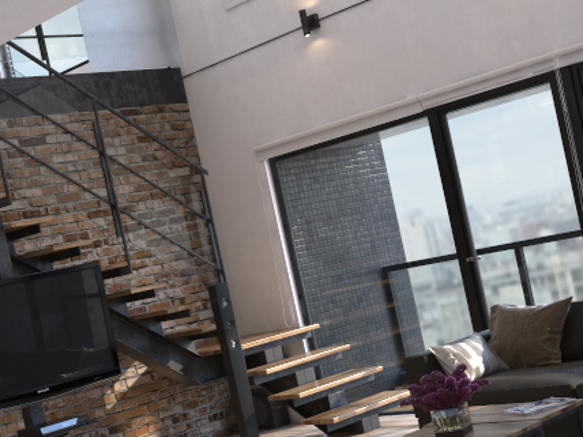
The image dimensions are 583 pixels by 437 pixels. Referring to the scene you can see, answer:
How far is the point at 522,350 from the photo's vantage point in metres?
6.98

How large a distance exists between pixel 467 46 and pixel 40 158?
280cm

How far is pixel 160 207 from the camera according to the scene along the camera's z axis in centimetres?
808

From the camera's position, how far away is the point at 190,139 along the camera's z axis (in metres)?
9.68

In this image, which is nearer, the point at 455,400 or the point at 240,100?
the point at 455,400

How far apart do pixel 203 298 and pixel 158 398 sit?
3.03 ft

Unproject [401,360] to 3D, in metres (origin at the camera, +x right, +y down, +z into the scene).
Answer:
(0.78, 1.01, 8.64)

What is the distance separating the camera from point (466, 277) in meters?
8.14

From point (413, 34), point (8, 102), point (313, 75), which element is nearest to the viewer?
point (8, 102)

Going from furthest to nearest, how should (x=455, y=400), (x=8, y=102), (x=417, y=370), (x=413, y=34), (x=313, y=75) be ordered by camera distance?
(x=313, y=75), (x=413, y=34), (x=8, y=102), (x=417, y=370), (x=455, y=400)

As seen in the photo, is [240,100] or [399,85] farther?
[240,100]

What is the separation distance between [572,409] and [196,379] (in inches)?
146

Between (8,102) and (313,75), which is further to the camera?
(313,75)

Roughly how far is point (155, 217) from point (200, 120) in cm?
180

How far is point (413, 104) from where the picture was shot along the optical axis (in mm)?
8191

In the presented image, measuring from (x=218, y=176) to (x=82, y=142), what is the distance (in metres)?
2.03

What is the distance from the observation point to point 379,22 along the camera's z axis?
8.31 metres

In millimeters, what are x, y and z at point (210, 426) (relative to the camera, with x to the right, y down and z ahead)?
(-630, 1622, 9308)

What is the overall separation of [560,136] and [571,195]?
366mm

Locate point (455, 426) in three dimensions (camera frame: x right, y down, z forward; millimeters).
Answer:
(721, 918, 5327)

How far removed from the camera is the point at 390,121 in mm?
8416

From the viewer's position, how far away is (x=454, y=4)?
25.9 feet

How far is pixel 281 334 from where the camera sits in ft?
28.8
